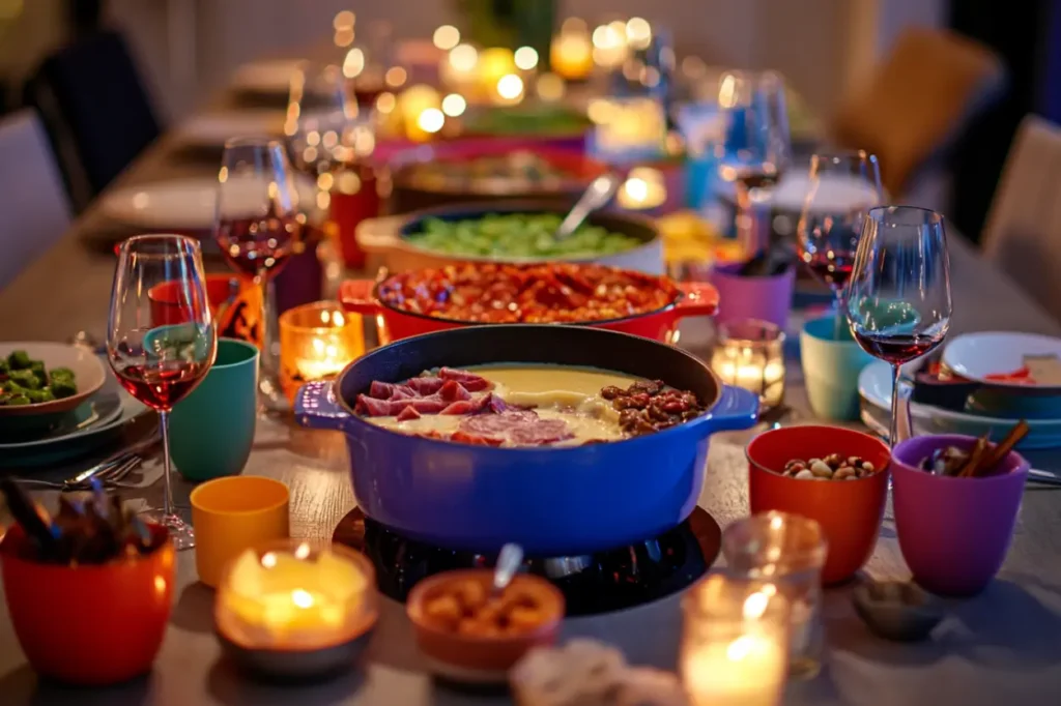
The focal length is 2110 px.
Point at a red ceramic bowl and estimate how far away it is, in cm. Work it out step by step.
Location: (629, 323)
Opposite edges: (343, 304), (712, 311)
Size in pixels = √((712 − 343)² + (311 − 304)²) = 369 px
Real size ≈ 30.2 cm
Depth = focal length × real size ÷ size in pixels = 2110 × 30.2 ÷ 369 = 172.7 cm
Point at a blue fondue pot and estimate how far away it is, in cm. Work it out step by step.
Location: (527, 474)
Opposite edges: (298, 420), (753, 423)
Size in pixels = √((753 − 298)² + (423 − 420)²) = 455 px
Real size ≈ 30.1 cm
Depth = focal length × real size ÷ size in pixels = 2110 × 30.1 ÷ 455 = 139.6 cm
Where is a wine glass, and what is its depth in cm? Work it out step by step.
Location: (161, 344)
Opposite edges: (156, 235), (177, 547)
Size in pixels = √((177 − 156)² + (547 − 235)²) = 313 px
Real size ≈ 21.9 cm
Depth = focal length × real size ÷ size in pixels = 2110 × 21.9 ÷ 313 = 147.6 cm
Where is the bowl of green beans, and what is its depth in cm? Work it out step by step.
Location: (511, 237)
Opposite edges: (357, 233), (659, 239)
Size in pixels = √((659 − 357)² + (239 − 233)²) = 302 px
Real size ≈ 29.0 cm
Depth = focal length × real size ÷ size in pixels = 2110 × 29.0 ÷ 302 = 202.6 cm
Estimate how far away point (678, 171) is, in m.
2.471
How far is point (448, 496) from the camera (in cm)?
138.5
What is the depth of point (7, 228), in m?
2.444
